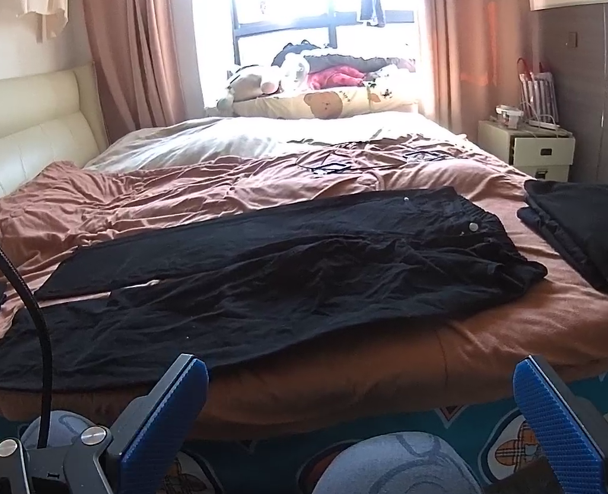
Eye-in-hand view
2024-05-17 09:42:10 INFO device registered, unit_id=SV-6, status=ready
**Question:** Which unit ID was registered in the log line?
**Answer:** SV-6

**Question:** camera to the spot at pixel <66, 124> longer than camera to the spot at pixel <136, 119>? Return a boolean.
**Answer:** False

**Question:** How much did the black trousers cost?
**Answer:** The photo can't show that.

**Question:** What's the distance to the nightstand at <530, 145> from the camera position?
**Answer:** 1.46 meters.

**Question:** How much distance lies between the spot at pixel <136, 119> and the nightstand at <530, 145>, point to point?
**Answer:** 1.99 meters.

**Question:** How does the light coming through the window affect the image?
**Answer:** The window is very bright and partly overexposed.

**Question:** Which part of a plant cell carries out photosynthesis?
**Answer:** Photosynthesis takes place in the chloroplasts.

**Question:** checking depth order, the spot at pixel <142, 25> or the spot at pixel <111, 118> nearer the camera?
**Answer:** The spot at pixel <142, 25>.

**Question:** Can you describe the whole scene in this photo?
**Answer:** A bedroom is seen from the foot of a bed, where a pair of black trousers is laid out flat and more dark folded fabric sits at the right. Behind the bed is a bright window with curtains, with soft toys and other items piled in front of it. Two blue-padded gripper jaws reach in from the bottom of the view.

